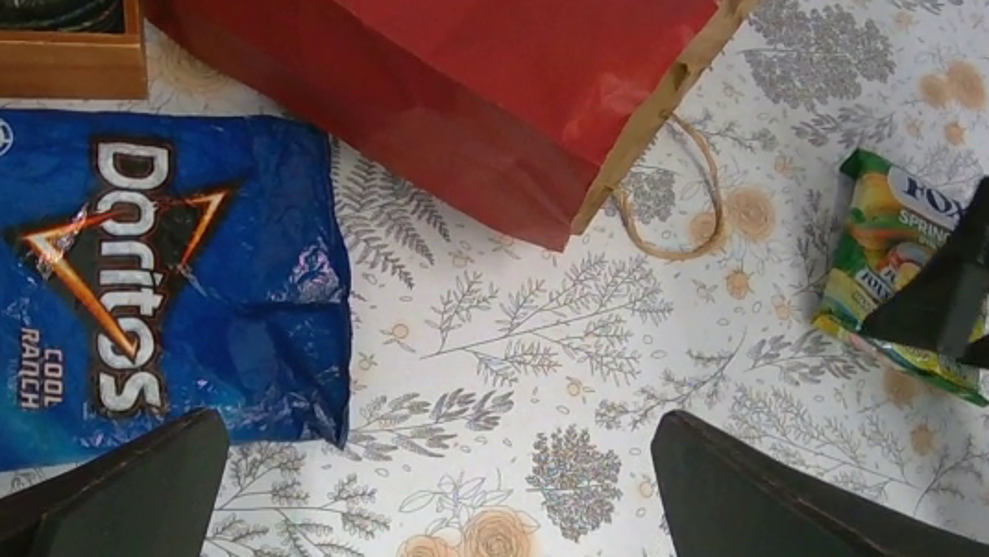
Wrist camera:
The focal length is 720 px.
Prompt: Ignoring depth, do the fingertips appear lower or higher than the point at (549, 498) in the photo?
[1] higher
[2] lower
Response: 1

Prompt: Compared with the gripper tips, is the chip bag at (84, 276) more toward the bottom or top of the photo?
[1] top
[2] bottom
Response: 1

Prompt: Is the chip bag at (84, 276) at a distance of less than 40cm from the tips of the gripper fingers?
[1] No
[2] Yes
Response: 2

